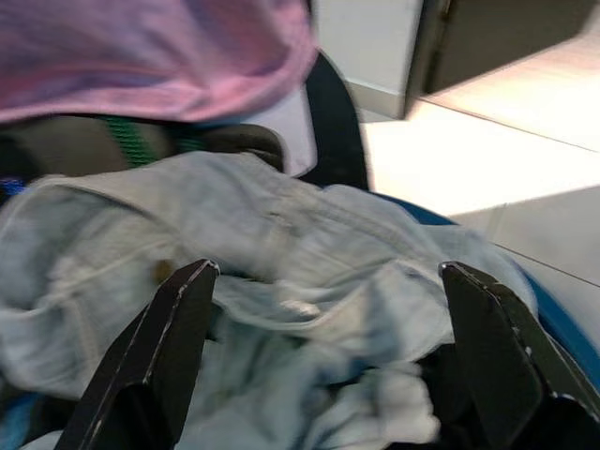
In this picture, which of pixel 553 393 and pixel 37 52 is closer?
pixel 553 393

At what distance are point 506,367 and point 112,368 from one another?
0.250ft

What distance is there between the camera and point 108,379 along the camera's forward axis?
0.067m

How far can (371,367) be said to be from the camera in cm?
18.3

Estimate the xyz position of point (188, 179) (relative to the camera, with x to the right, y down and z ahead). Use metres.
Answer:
(-0.071, -0.029, 0.242)

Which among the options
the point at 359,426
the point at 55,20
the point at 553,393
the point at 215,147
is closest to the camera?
the point at 553,393

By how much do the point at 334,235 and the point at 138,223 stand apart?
0.119 meters

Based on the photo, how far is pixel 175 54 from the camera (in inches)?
9.95

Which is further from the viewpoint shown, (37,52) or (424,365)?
(37,52)

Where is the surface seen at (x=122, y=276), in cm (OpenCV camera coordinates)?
(-10.3, 3.0, 22.1)

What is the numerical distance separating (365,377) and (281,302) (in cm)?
5.5

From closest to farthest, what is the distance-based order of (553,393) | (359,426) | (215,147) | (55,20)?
(553,393), (359,426), (55,20), (215,147)

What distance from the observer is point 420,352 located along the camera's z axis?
18.0 cm

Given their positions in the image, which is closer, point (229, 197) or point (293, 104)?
point (229, 197)

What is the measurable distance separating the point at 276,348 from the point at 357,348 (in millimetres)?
42

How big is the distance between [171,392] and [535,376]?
69 millimetres

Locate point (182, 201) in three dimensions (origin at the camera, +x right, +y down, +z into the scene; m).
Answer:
(-0.074, -0.015, 0.239)

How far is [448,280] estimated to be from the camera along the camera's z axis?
0.110 metres

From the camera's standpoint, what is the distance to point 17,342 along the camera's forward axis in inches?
7.07

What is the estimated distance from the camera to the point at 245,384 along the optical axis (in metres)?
0.189

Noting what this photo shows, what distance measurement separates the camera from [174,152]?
30.6 centimetres

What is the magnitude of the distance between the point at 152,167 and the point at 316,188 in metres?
0.103

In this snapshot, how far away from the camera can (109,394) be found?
0.213 ft
